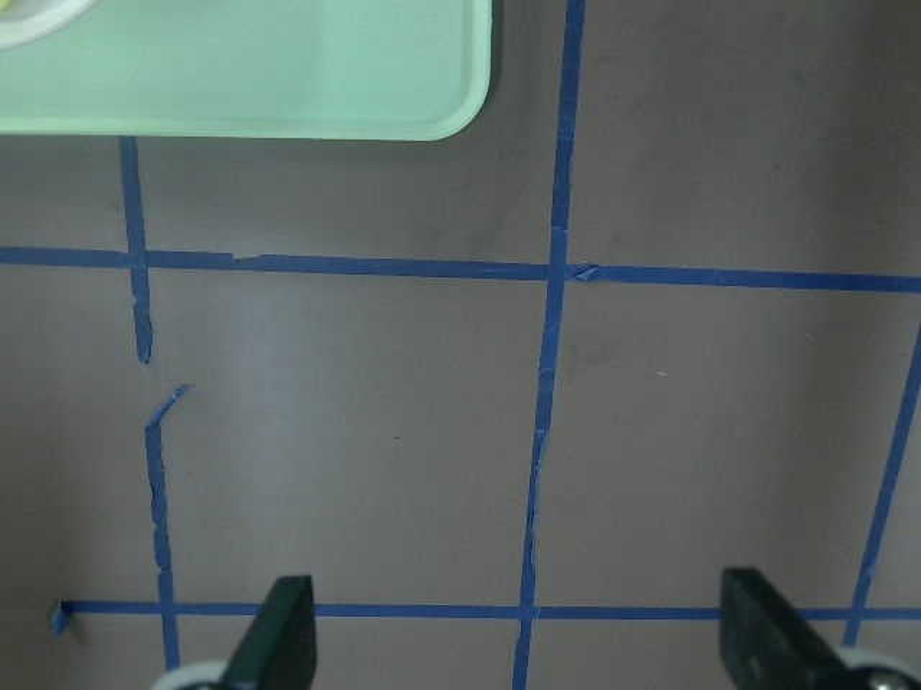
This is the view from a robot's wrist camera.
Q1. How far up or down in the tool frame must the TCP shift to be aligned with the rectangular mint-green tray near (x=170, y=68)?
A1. 18.4 centimeters up

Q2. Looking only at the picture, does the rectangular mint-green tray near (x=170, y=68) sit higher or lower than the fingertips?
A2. higher

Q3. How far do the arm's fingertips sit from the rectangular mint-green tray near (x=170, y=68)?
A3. 32.6 centimeters

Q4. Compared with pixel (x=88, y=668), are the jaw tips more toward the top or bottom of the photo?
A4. top

